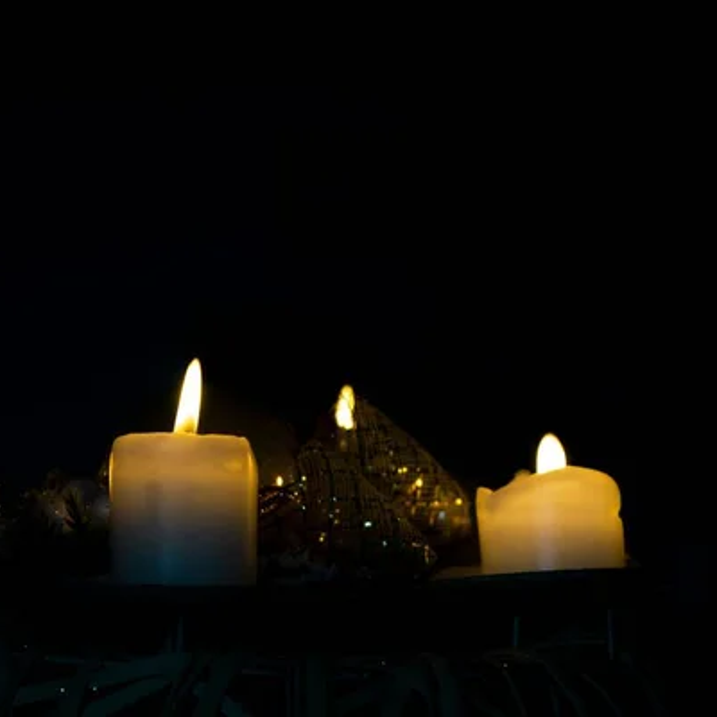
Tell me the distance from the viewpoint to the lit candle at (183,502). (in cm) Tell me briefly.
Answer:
Looks like 68.8cm.
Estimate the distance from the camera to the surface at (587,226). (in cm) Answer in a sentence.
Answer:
I'd estimate 103.0cm.
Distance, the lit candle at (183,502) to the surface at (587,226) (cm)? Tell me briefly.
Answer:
About 46.8cm, straight-line.
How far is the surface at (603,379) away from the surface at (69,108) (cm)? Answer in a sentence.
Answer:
I get 42.4cm.
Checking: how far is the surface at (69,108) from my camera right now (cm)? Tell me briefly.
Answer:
Depth: 102.6cm.
